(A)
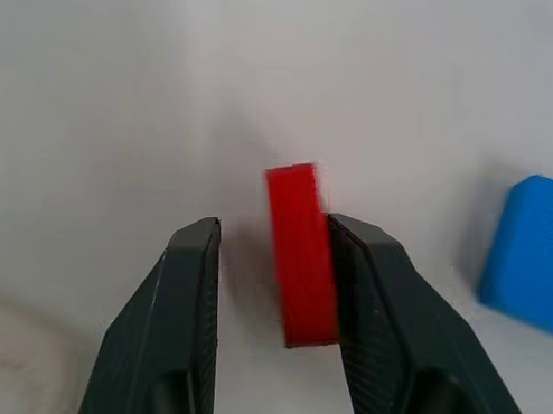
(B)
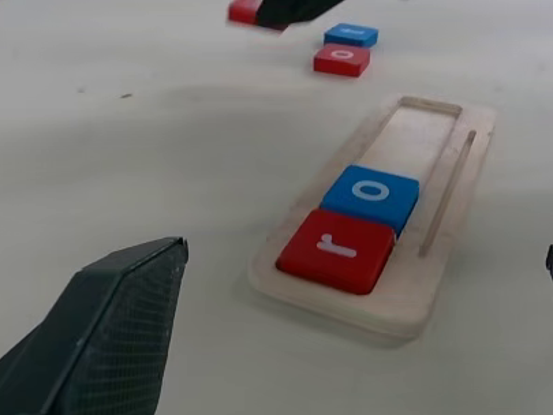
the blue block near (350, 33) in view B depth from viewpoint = 37.0 centimeters
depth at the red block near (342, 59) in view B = 34.7 centimeters
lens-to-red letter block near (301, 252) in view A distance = 8.6 centimeters
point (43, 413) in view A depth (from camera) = 9.4 centimeters
